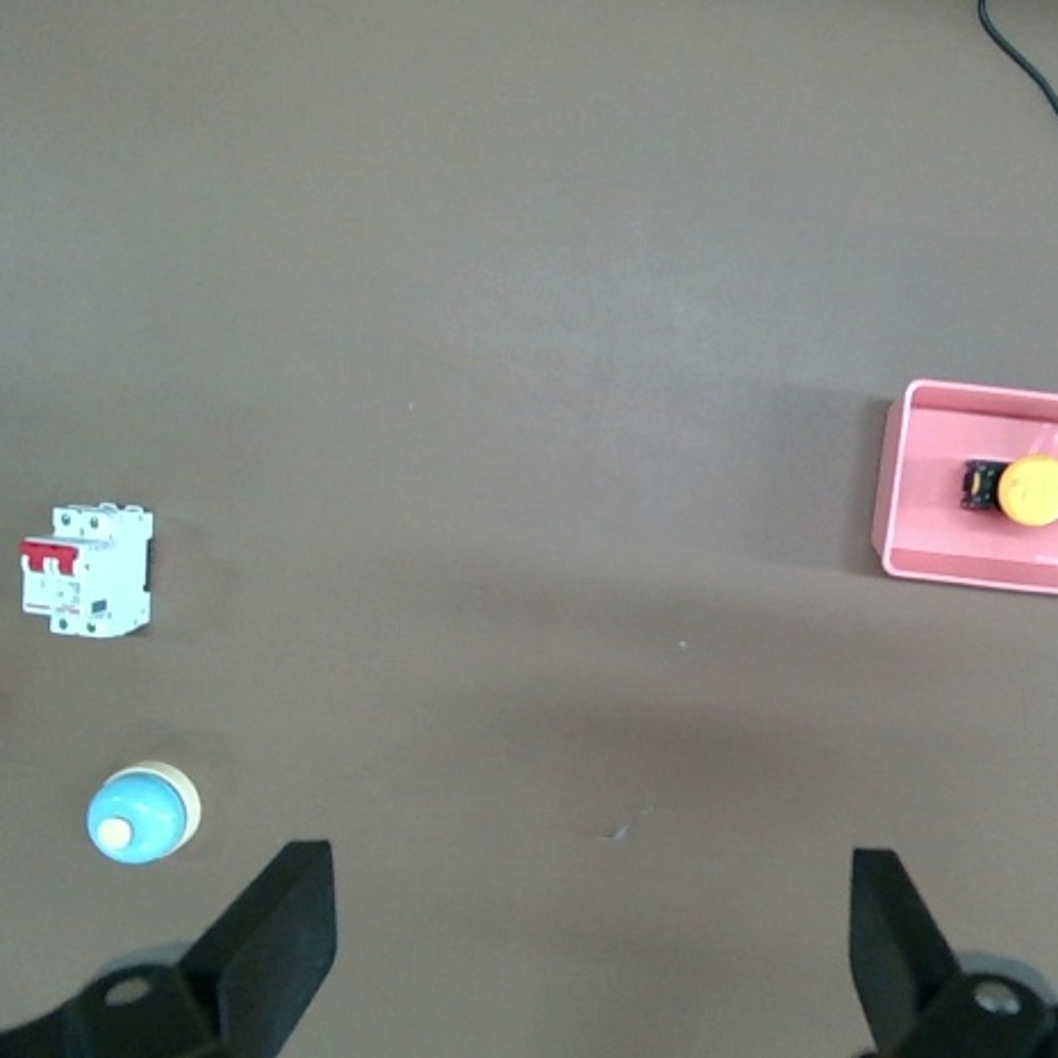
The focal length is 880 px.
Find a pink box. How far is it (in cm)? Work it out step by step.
Pixel: (943, 426)
Endpoints: (1007, 587), (1029, 393)
Apparent size = √((1029 − 1007)² + (587 − 393)²) = 195 px
Real size ≈ 11.4 cm
Depth = focal length × real size ÷ apparent size = 880 × 11.4 ÷ 195 = 51.4 cm
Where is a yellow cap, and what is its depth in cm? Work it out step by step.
Pixel: (1034, 488)
Endpoints: (1035, 456), (1035, 526)
Apparent size = 526 − 456 = 70 px
Real size ≈ 3.8 cm
Depth = focal length × real size ÷ apparent size = 880 × 3.8 ÷ 70 = 47.8 cm
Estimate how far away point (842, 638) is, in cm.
56.7
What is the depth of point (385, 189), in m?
0.540
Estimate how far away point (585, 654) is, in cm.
57.2
